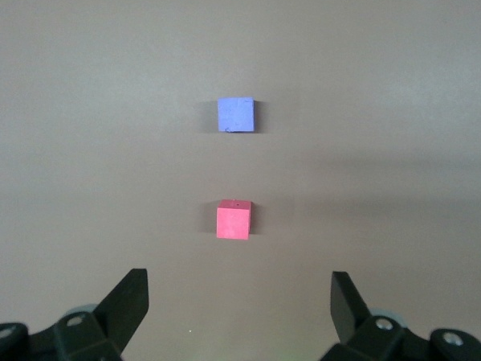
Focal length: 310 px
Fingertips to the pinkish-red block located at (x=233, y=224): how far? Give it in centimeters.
Around 41.9 centimeters
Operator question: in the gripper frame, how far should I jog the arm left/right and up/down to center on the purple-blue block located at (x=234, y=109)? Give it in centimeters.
Left 3.4 centimeters and up 13.6 centimeters
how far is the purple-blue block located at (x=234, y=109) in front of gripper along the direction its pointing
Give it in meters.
Around 0.395 meters
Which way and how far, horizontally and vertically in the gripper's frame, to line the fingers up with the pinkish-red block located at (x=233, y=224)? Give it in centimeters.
Left 3.9 centimeters and down 7.3 centimeters
